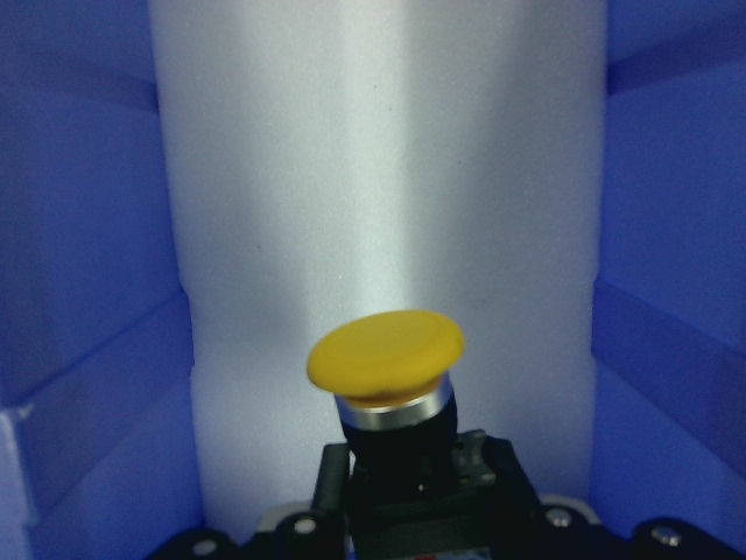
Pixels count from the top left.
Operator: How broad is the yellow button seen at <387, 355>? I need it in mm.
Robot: I'd put it at 41 millimetres.
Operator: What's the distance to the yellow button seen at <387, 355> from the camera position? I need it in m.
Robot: About 0.136 metres from the camera.
